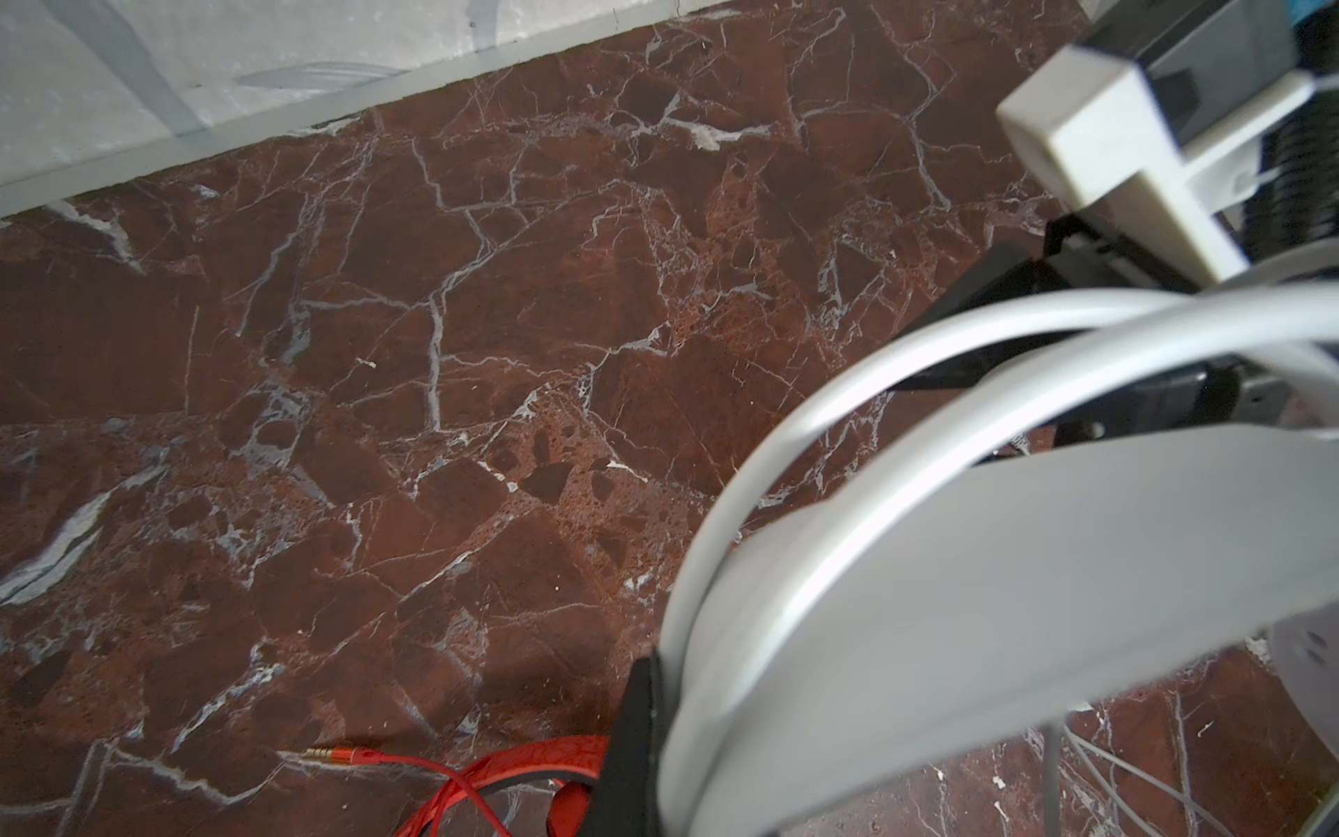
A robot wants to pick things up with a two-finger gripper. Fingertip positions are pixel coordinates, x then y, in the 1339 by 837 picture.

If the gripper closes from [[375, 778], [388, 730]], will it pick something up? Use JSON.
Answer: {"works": true}

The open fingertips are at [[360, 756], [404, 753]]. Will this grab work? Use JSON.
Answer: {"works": false, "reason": "too_narrow"}

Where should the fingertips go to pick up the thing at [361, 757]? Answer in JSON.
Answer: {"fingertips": [[382, 783], [397, 729]]}

